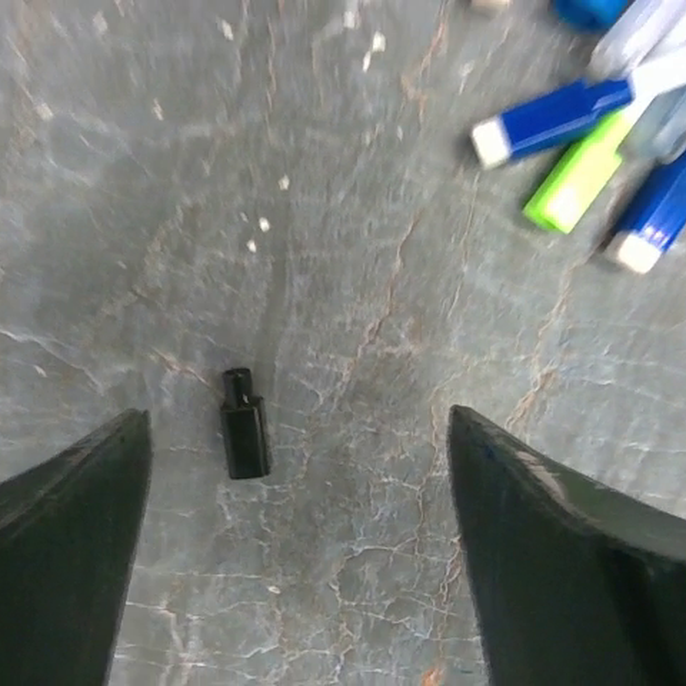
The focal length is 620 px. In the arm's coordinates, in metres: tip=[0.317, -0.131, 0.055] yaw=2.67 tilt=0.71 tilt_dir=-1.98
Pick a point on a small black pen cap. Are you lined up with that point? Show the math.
Small black pen cap: pixel (245, 425)
Going straight down, the gripper lands at: (306, 378)
Gap right in the picture ≈ -0.018 m
Gap up in the picture ≈ -0.013 m
Picture right, in the arm's axes = (cos(yaw), sin(yaw)) = (cos(2.67), sin(2.67)) = (-0.891, 0.454)
Picture up, in the arm's axes = (-sin(yaw), cos(yaw)) = (-0.454, -0.891)
Move = gap right · picture right + gap up · picture up = -0.018 · (-0.891, 0.454) + (-0.013) · (-0.454, -0.891) = (0.022, 0.003) m
New position = tip + move = (0.317, -0.131) + (0.022, 0.003) = (0.339, -0.128) m
Length of the move = √(0.022² + 0.003²) = 0.022 m
Lined up (within 0.02 m)? 0.022 ≥ 0.02, so no
